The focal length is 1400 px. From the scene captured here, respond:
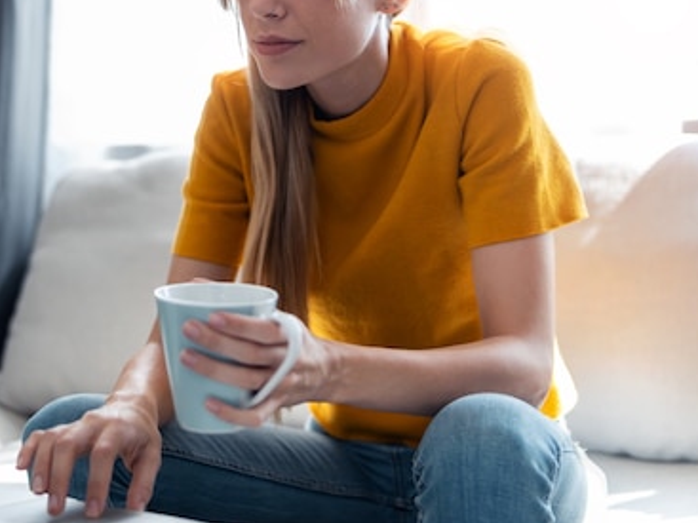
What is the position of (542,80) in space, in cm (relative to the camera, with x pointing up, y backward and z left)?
(30, -234, -32)

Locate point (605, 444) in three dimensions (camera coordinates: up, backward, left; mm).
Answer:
(-257, -2002, -360)

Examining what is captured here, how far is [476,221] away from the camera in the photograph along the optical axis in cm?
146

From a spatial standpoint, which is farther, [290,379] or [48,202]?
[48,202]

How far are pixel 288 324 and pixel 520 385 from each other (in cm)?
42

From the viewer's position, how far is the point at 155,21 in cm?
271

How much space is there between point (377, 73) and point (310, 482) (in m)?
0.48

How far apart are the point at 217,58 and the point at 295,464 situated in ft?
4.41

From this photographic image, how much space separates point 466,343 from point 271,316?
1.74 feet

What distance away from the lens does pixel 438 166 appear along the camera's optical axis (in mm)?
1534

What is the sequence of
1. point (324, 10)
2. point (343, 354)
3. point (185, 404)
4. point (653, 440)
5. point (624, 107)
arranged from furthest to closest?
point (624, 107), point (653, 440), point (324, 10), point (343, 354), point (185, 404)

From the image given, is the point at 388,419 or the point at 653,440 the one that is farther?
the point at 653,440

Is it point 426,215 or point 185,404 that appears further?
point 426,215

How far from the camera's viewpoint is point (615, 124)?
7.62ft

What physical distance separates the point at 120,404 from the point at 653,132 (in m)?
1.27

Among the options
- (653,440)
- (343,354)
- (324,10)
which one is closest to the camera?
(343,354)

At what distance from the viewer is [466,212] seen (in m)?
1.48

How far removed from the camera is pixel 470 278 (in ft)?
5.11

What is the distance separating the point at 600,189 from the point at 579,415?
1.07 ft

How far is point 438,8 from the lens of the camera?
2374mm

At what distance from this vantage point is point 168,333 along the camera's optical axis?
3.33ft

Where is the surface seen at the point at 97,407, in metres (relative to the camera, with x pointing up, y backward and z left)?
(-0.14, -1.36, 0.25)

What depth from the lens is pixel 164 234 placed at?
7.60 feet
